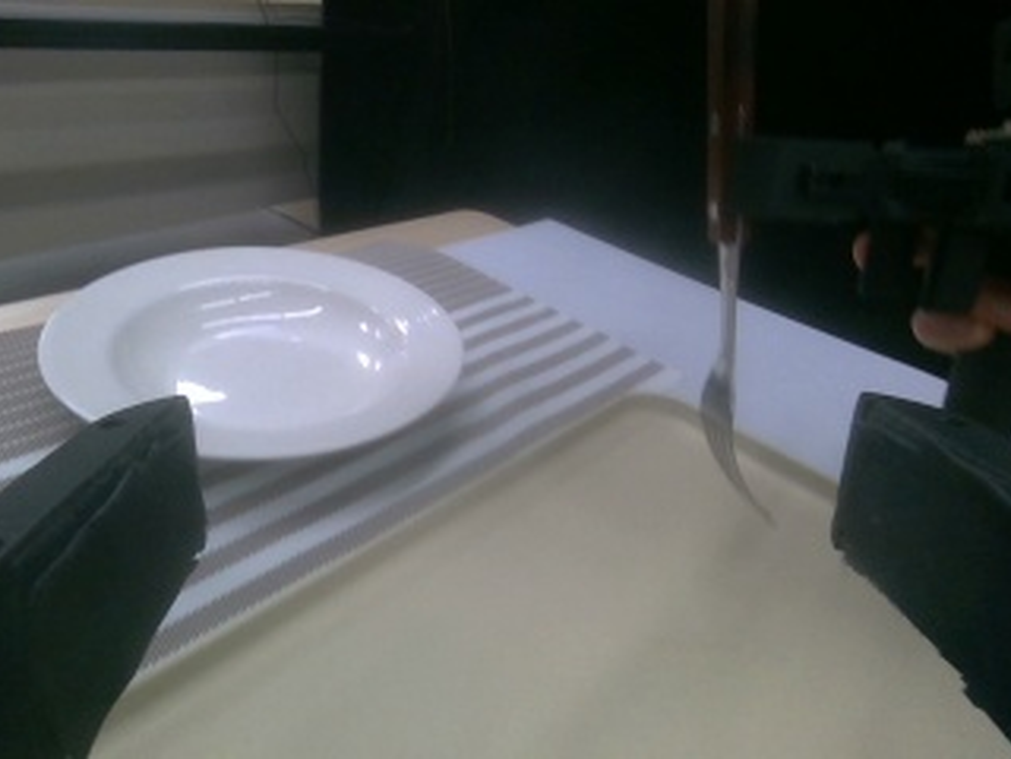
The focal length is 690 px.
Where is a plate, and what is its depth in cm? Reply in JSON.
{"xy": [308, 349], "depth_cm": 40.9}
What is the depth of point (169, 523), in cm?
8.3
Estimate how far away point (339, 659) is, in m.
0.242
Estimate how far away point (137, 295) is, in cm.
39.2
